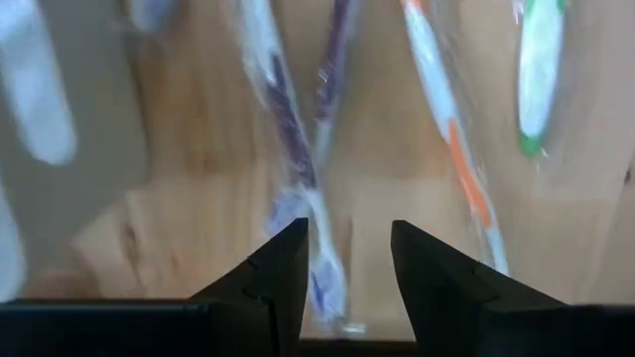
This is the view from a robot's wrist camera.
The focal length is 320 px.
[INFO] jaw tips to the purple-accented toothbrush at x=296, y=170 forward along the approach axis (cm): 6.1
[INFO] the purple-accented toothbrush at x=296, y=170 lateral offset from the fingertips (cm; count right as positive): -2.3
